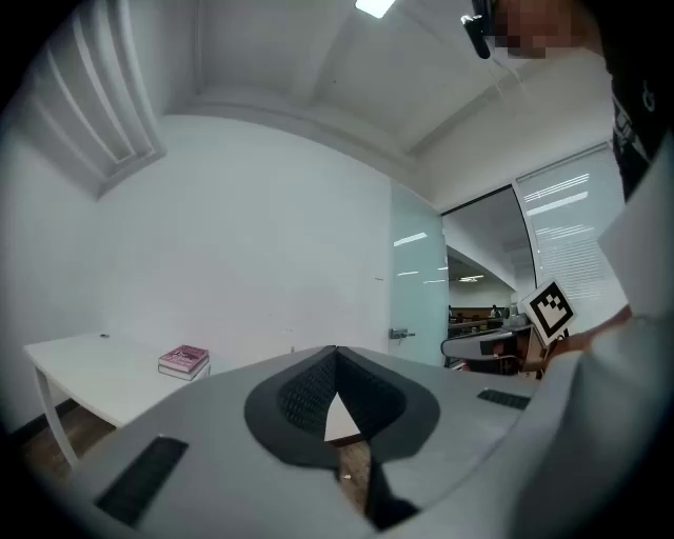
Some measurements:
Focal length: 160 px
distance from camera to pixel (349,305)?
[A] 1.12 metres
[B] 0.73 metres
A
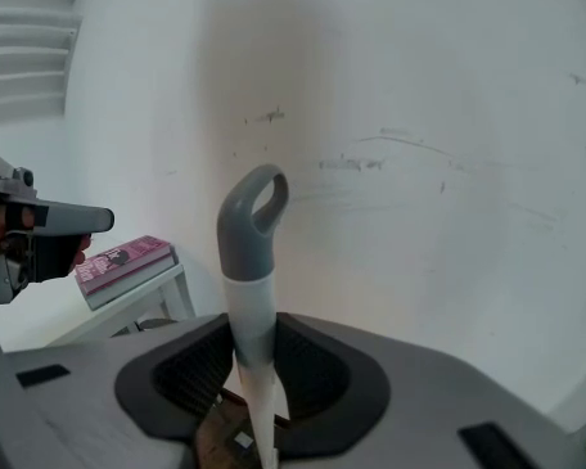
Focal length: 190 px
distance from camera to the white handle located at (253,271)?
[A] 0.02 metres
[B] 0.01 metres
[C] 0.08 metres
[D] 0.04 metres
C
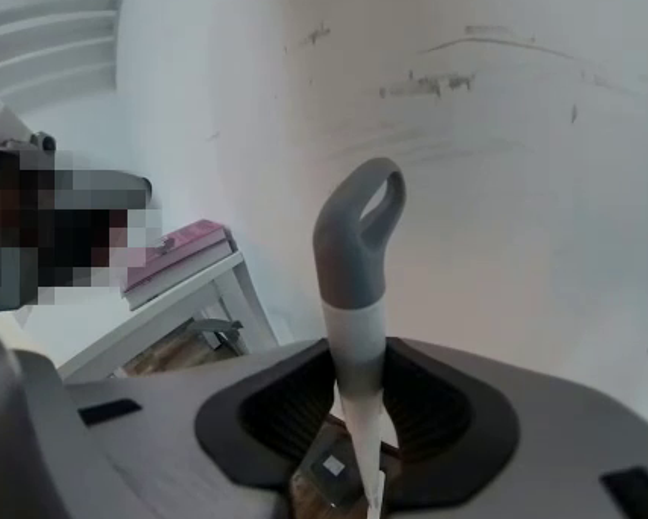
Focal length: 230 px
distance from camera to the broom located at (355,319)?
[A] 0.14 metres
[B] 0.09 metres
B
